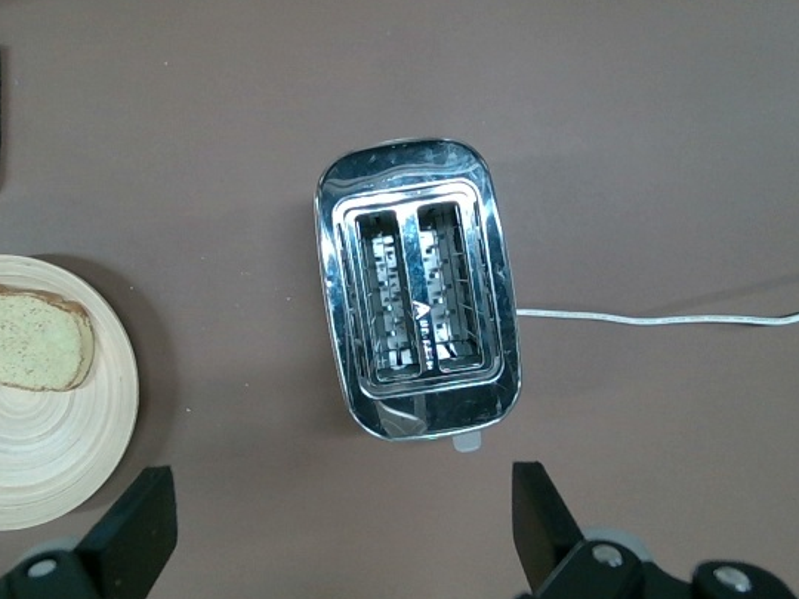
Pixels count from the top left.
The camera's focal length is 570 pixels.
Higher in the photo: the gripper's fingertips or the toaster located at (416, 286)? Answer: The toaster located at (416, 286) is higher in the photo.
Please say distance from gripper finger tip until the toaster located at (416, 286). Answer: The toaster located at (416, 286) is 13 in away.
